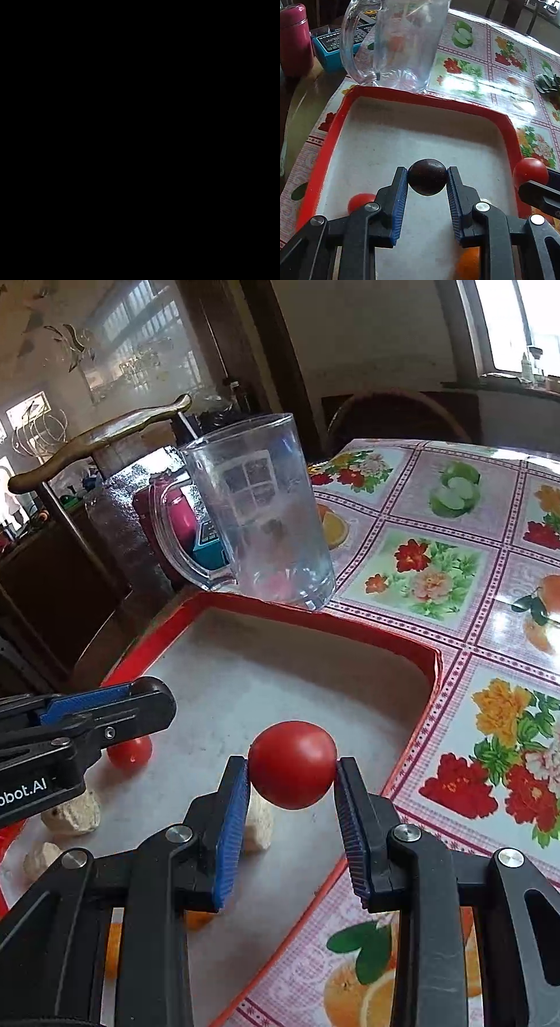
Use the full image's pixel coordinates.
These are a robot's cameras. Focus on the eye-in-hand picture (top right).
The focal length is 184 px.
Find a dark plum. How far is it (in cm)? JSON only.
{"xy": [427, 177], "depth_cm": 11.3}
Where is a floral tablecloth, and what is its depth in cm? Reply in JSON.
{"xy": [495, 60], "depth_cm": 35.2}
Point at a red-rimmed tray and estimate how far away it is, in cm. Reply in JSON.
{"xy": [423, 101], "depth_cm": 22.1}
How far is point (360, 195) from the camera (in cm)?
13.7
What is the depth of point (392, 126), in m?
0.21
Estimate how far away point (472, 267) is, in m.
0.11
